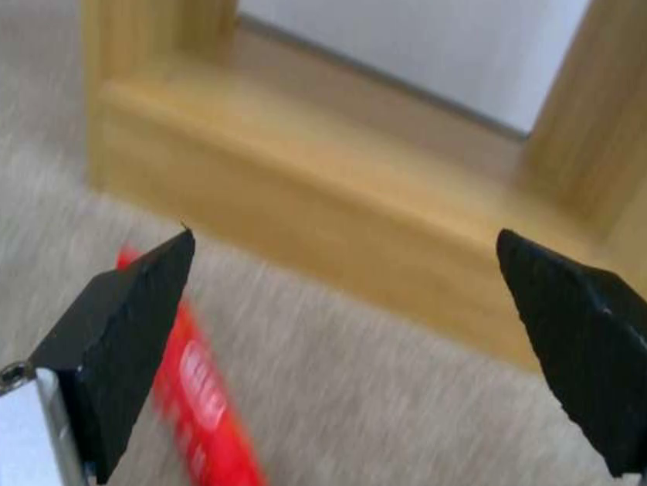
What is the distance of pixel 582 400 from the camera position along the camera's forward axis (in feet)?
0.298

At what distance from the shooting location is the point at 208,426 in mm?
238

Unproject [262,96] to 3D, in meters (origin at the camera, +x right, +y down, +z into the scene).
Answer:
(-0.070, -0.127, 0.430)

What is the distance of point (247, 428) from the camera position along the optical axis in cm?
26.9

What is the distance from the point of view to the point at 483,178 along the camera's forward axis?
0.472m

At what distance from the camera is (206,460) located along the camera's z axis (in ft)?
0.744

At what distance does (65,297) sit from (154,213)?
0.348 ft

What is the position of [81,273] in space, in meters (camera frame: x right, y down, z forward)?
(-0.203, 0.019, 0.307)

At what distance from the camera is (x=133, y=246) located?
345 millimetres

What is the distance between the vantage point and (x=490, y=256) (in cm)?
34.3

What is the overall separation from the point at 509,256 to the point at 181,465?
0.697 feet

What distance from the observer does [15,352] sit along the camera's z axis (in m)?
0.249

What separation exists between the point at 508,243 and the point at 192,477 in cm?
20.7

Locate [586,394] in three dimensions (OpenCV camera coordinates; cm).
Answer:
(6.3, 2.7, 9.0)

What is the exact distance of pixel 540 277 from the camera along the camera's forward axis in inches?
4.13

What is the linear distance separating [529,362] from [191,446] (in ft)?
1.058
